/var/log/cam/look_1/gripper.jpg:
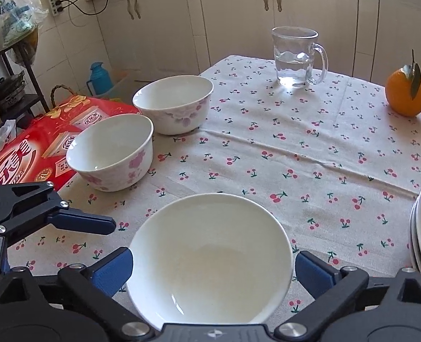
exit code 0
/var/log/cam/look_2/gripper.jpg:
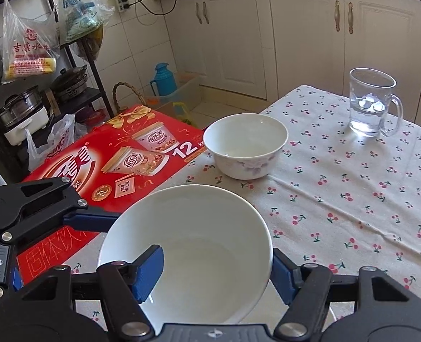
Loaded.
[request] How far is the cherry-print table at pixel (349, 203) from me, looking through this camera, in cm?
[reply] 30.0
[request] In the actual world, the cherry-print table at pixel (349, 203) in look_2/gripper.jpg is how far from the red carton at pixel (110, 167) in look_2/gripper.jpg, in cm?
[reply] 42.1
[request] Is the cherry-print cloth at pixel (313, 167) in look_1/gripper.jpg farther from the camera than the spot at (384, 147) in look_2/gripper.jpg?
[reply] nope
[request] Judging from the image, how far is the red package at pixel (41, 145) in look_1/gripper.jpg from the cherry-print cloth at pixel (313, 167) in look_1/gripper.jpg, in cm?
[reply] 50.8
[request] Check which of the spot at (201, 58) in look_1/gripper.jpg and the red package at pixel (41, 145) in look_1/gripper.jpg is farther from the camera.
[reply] spot at (201, 58) in look_1/gripper.jpg
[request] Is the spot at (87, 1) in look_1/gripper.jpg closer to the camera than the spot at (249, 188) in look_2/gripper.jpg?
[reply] nope
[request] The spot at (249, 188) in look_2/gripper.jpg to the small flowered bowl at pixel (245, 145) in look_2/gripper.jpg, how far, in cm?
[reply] 7.7
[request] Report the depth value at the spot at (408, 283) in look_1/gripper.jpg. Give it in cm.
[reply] 6.8
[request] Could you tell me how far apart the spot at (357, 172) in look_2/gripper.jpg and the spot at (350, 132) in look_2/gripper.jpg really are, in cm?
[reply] 10.9
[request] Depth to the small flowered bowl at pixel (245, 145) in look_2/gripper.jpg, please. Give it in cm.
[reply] 39.3
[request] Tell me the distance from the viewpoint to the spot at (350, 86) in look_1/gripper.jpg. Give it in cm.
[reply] 43.2
